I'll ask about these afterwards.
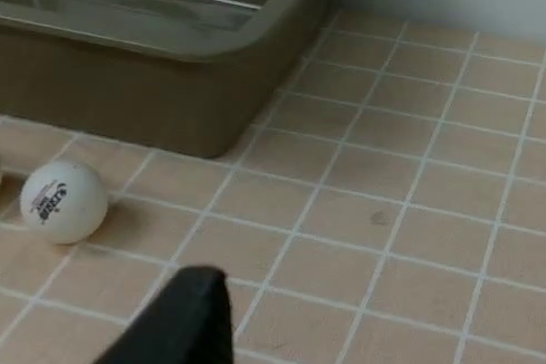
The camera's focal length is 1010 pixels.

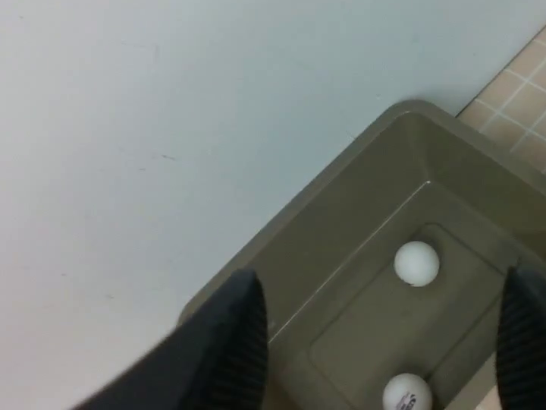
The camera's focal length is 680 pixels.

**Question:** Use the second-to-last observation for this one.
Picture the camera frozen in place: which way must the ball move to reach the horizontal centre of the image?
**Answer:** right

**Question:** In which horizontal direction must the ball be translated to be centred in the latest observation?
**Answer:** left

